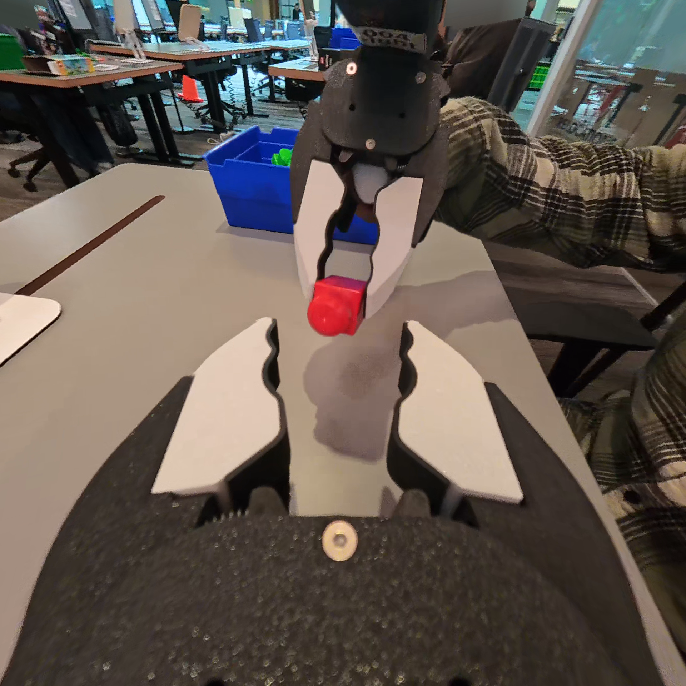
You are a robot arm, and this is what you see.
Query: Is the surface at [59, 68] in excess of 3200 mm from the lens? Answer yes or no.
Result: no
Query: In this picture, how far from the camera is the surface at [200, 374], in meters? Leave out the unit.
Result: 0.090
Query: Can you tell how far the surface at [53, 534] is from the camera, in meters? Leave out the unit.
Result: 0.184
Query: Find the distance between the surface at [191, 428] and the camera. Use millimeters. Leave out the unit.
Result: 73
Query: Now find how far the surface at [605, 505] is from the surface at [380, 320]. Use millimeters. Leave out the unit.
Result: 248
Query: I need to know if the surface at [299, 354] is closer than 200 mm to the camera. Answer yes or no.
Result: no
